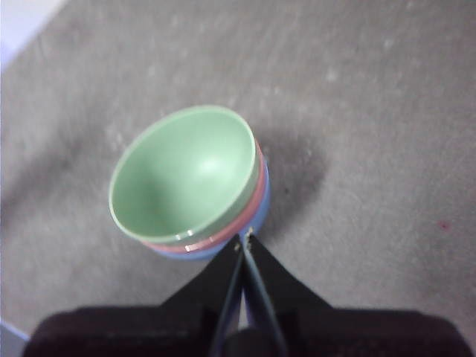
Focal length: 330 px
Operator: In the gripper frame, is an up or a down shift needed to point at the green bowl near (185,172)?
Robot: down
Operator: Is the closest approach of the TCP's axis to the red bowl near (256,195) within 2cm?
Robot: no
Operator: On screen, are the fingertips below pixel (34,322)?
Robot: no
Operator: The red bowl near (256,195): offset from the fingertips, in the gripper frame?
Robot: 1.2cm to the right, then 5.2cm down, then 16.1cm forward
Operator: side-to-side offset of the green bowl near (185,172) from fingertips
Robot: 6.7cm to the left
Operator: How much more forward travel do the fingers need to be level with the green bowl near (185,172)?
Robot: 24.7cm
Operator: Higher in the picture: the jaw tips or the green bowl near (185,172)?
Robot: the green bowl near (185,172)
